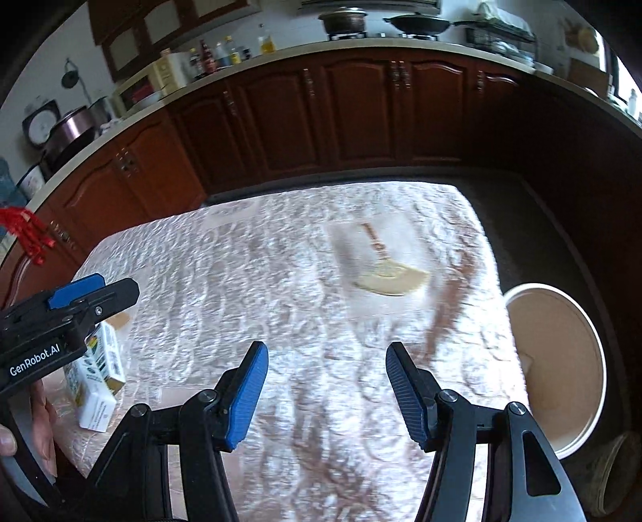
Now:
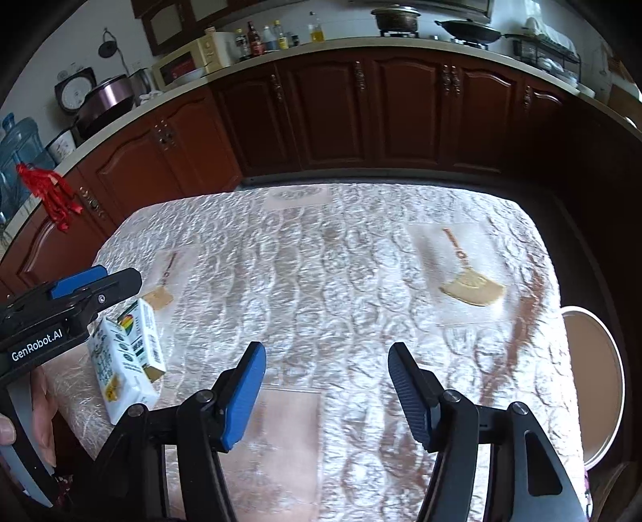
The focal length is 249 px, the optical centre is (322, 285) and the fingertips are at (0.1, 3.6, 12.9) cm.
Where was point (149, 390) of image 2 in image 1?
[108, 396]
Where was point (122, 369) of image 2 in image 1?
[85, 379]
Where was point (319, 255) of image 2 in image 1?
[243, 265]
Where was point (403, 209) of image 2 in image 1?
[324, 210]
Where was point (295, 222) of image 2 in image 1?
[227, 236]
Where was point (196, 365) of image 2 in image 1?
[146, 373]
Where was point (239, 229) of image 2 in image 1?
[182, 249]
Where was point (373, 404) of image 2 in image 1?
[282, 399]
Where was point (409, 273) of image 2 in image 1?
[324, 271]
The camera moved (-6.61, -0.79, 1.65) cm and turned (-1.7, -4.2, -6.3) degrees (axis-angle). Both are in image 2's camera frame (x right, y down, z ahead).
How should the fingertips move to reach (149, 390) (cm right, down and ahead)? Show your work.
Match in image 1: (108, 396)
Lens distortion: too large to triangulate
Estimated depth ≈ 16.4 cm
Right of the camera ≈ -15.1 cm
Down from the camera ≈ 9.2 cm
From the fingertips = (right, down, depth) - fingertips = (-15.1, 9.2, 16.4) - (0.1, 3.6, 12.9) = (-15.2, 5.6, 3.5) cm
Would the fingertips close on that exact spot? no
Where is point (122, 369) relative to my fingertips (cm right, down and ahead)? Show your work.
Match in image 1: (85, 379)
Lens distortion: too large to triangulate
Estimated depth ≈ 15.4 cm
Right of the camera ≈ -17.3 cm
Down from the camera ≈ 7.3 cm
From the fingertips = (right, down, depth) - fingertips = (-17.3, 7.3, 15.4) - (0.1, 3.6, 12.9) = (-17.4, 3.7, 2.5) cm
Would the fingertips close on that exact spot? no
